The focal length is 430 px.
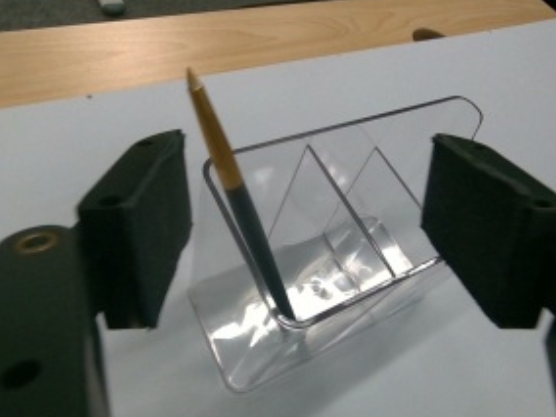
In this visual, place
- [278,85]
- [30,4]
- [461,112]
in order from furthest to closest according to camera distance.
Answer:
[30,4], [278,85], [461,112]

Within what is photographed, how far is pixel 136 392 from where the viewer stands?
186mm

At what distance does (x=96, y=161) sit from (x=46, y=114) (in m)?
0.047

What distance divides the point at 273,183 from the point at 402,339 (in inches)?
4.82

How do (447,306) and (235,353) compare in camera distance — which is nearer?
(235,353)

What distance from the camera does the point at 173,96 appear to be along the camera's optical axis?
0.948 feet

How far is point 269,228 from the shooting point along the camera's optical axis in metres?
0.207

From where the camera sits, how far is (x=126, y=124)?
267mm

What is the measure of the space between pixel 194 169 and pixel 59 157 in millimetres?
76

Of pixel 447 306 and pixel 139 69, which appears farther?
pixel 139 69

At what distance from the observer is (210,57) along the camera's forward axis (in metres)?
0.351

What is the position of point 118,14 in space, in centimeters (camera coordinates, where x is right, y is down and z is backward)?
(-49.3, -59.9, -130.7)

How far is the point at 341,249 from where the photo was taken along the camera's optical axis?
0.788 feet

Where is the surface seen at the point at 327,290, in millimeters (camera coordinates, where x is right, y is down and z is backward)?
(27, 44, -228)

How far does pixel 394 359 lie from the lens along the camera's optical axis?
22.2 centimetres

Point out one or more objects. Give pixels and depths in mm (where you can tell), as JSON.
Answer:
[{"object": "holder", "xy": [339, 233]}, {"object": "pencil", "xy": [247, 212], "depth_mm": 142}]

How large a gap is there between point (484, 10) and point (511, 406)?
1.527ft

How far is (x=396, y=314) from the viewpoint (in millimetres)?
236
